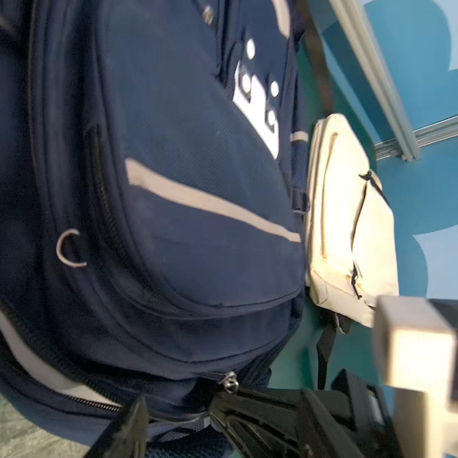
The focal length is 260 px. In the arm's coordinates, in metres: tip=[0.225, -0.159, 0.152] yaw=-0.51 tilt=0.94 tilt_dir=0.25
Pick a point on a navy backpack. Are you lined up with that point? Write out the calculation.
Navy backpack: pixel (101, 163)
Spot straight below the gripper: (158, 352)
Gap right in the picture ≈ -0.037 m
Gap up in the picture ≈ 0.078 m
Picture right, in the arm's axes = (cos(yaw), sin(yaw)) = (cos(-0.51), sin(-0.51)) = (0.873, -0.488)
Picture up, in the arm's axes = (-sin(yaw), cos(yaw)) = (0.488, 0.873)
Move = gap right · picture right + gap up · picture up = -0.037 · (0.873, -0.488) + 0.078 · (0.488, 0.873) = (0.006, 0.086) m
Goal = tip + move = (0.225, -0.159) + (0.006, 0.086) = (0.231, -0.073) m
Distance to move = √(0.006² + 0.086²) = 0.086 m
Lined up (within 0.02 m)? 0.086 ≥ 0.02, so no
